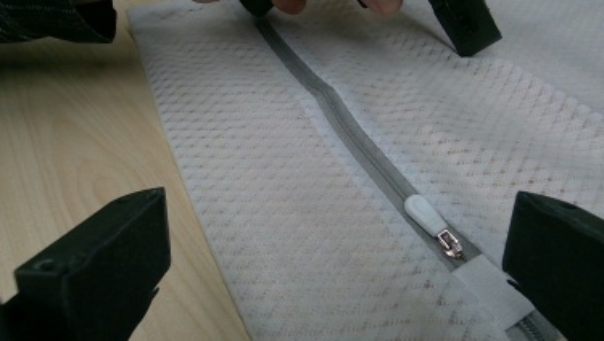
Where along the depth axis is the spot at pixel (92, 139), counting from the camera? -> ~175 millimeters.
Which is closer to where the photo was taken from, the spot at pixel (81, 55) or the spot at pixel (519, 116)? -> The spot at pixel (519, 116).
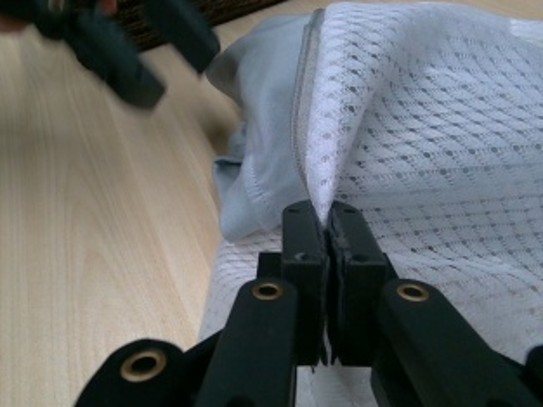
Where along the depth axis is the spot at pixel (186, 174), counting from the camera? -> ~240 millimeters.
Which is closer to where the photo was taken from, the spot at pixel (309, 236) or the spot at pixel (94, 239)? -> The spot at pixel (309, 236).
